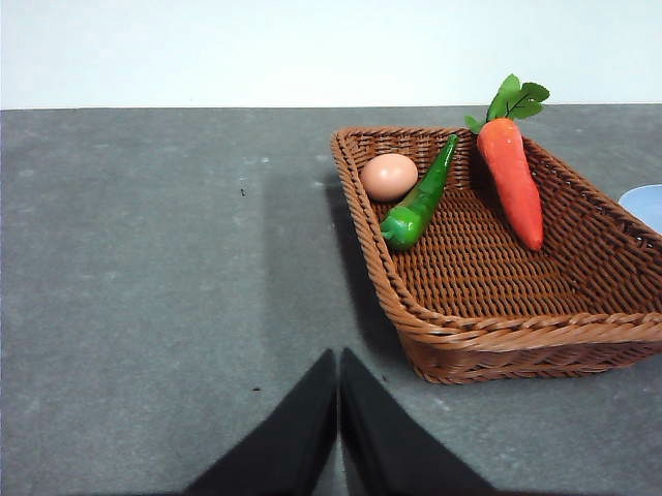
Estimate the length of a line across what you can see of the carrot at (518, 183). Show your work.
Real size ~ 3.0 cm
Endpoints: (498, 191), (531, 178)
Size in the image = sqrt((531 - 498)**2 + (191 - 178)**2) = 35 px
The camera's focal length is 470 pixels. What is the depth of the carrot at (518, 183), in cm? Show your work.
Depth = focal length * real size / size in the image = 470 * 3.0 / 35 = 40.3 cm
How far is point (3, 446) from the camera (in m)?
0.23
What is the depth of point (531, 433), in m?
0.25
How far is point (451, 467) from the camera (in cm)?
7.1
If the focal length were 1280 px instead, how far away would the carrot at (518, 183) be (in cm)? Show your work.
Depth = focal length * real size / size in the image = 1280 * 3.0 / 35 = 109.7 cm
